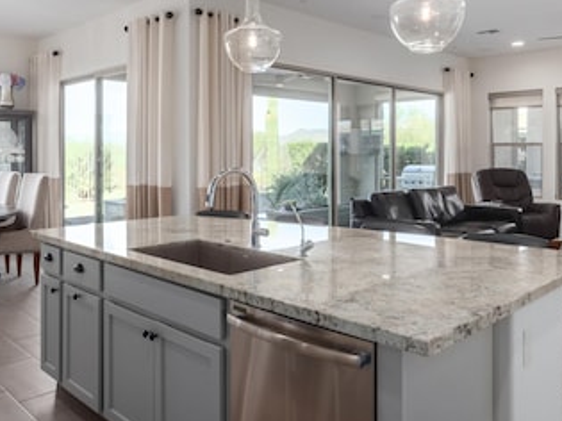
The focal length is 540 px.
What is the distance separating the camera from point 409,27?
2398 millimetres

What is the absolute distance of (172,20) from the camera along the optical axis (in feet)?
16.2

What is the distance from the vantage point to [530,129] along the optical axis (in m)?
8.44

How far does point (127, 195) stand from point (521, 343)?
4.40 m

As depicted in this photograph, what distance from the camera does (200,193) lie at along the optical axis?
5006 millimetres

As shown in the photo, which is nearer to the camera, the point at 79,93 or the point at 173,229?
the point at 173,229

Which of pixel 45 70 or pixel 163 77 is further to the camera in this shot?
pixel 45 70

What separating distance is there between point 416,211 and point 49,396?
172 inches

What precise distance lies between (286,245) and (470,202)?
22.6 ft

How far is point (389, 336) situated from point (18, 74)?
7.03m

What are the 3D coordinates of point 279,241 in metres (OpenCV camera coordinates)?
(-0.01, 0.14, 2.65)

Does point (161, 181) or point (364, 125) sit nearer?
point (161, 181)

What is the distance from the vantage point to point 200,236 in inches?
110

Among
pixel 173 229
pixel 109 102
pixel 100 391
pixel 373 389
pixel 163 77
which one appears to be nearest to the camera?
pixel 373 389

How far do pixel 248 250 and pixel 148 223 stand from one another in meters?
1.04

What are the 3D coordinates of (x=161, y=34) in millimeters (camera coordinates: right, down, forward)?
(-1127, -1658, 4923)

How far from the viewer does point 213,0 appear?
196 inches

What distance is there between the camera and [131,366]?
90.8 inches

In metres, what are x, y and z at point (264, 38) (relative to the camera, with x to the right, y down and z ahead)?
(-0.09, -0.97, 2.95)

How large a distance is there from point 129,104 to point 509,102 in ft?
20.0

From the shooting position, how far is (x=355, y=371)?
148cm

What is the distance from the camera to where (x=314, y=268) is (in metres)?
2.06

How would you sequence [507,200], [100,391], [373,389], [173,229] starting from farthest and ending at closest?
1. [507,200]
2. [173,229]
3. [100,391]
4. [373,389]
